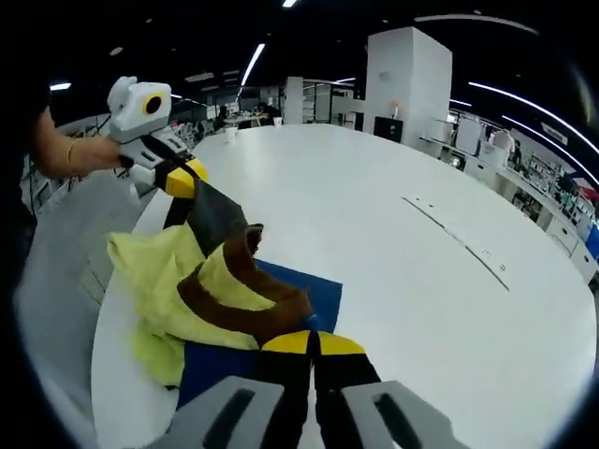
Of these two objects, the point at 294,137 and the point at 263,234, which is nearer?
the point at 263,234

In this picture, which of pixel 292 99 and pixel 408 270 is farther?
pixel 292 99

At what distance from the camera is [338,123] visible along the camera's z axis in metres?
5.430

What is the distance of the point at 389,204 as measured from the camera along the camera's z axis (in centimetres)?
35.5

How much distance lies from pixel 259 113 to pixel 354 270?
5.644 meters

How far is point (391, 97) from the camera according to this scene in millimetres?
2048

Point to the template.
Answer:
[309,290]

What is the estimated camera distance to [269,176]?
0.454 meters

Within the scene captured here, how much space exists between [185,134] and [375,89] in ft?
16.456

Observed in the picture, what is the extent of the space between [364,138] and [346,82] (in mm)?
6057

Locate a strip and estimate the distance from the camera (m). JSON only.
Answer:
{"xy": [459, 238], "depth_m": 0.273}

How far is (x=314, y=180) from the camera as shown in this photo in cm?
43.5

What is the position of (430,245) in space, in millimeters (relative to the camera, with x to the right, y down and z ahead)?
(184, 8, 260)

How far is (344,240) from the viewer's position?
0.866 ft

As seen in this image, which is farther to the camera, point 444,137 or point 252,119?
point 252,119

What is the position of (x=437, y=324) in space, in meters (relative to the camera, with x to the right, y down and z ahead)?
(0.133, 0.086, 0.160)

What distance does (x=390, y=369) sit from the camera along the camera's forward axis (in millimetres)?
130

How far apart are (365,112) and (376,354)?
11.179ft

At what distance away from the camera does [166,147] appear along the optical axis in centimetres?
16.7
